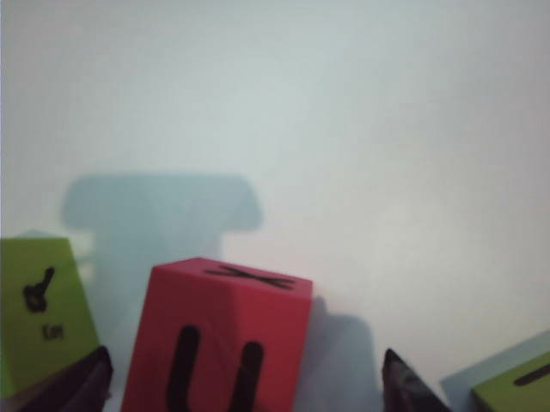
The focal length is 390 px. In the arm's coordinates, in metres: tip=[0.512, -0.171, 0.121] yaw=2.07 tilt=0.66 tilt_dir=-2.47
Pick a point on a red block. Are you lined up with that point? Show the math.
Red block: at (220, 339)
Where the gripper would land if lowered vertically: (255, 350)
Offset right in the image ~ -0.010 m
Offset up in the image ~ 0.003 m
Image right, in the arm's axes = (cos(yaw), sin(yaw)) = (cos(2.07), sin(2.07)) = (-0.479, 0.878)
Image up, in the arm's axes = (-sin(yaw), cos(yaw)) = (-0.878, -0.479)
Move = offset right * image right + offset up * image up = -0.010 * (-0.479, 0.878) + 0.003 * (-0.878, -0.479) = (0.002, -0.010) m
Goal = tip + move = (0.512, -0.171) + (0.002, -0.010) = (0.514, -0.181) m
Length of the move = sqrt(0.002**2 + (-0.010)**2) = 0.010 m
Lined up (within 0.02 m)? 0.010 < 0.02, so yes
